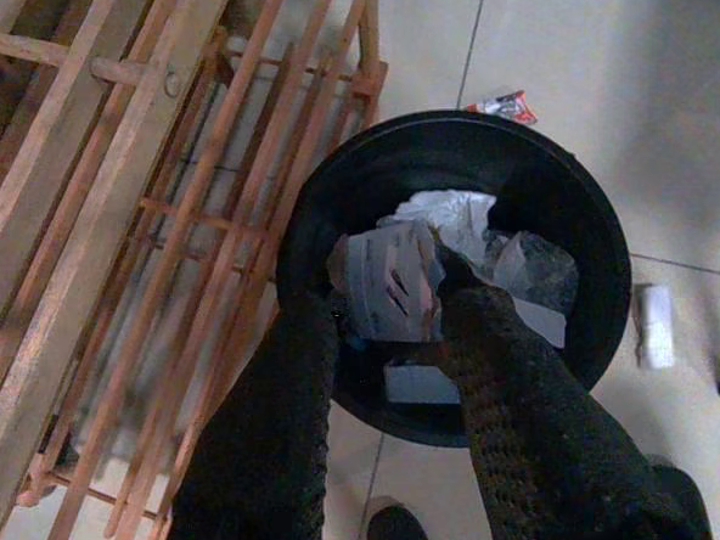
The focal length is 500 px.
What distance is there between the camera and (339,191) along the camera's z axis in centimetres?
46.6

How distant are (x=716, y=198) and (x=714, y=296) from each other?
0.450ft

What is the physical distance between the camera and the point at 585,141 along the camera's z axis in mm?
706

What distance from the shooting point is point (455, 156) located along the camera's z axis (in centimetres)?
47.8

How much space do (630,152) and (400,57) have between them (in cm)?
36.0

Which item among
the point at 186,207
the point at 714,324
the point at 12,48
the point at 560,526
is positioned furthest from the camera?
the point at 714,324

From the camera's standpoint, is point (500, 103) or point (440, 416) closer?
point (440, 416)

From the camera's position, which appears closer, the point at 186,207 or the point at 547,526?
the point at 547,526

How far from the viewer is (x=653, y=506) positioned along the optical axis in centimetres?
5.6

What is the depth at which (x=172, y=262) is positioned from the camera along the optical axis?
1.284 ft

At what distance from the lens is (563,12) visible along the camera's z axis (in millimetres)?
762

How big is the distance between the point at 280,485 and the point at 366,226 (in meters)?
0.49

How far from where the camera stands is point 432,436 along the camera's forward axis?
0.36m

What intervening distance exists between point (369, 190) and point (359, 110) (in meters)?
0.22

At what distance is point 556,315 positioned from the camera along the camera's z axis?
1.259 feet

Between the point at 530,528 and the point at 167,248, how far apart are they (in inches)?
14.73

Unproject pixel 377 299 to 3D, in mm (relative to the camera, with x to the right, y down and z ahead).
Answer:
(18, 29, 486)

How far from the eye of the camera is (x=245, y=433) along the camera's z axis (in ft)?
0.21

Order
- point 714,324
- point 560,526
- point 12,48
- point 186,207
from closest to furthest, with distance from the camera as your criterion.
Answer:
point 560,526
point 12,48
point 186,207
point 714,324

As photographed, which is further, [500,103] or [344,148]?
[500,103]

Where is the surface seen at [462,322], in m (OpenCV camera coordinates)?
(0.019, 0.010, 0.092)

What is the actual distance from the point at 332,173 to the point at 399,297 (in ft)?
0.42

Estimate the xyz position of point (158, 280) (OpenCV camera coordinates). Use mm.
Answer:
(-158, 8, 387)
